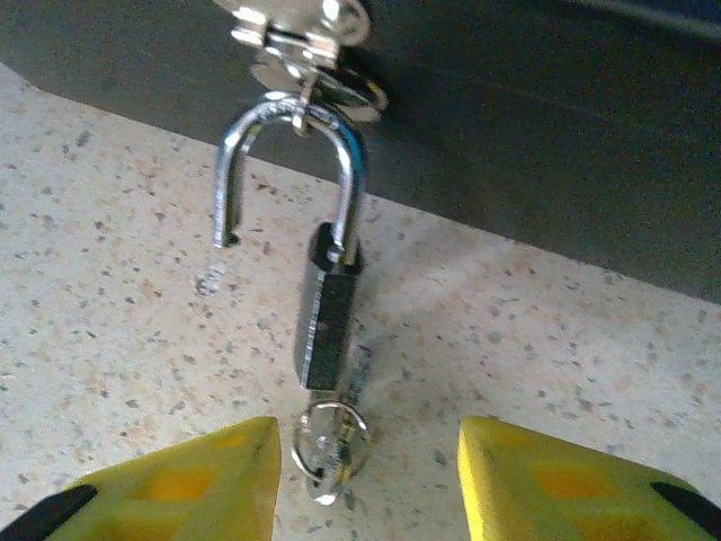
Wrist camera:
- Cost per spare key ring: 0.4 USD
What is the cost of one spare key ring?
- One spare key ring costs 0.4 USD.
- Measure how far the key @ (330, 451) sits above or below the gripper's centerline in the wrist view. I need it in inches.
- 0.9 inches down
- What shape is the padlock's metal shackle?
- An upside-down U
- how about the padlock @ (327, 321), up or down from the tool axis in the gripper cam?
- Up
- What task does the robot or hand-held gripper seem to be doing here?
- The gripper seems to be working with a padlock hanging from a metal latch, perhaps to lock, unlock or remove it.
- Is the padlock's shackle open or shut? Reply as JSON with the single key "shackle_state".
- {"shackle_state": "open"}
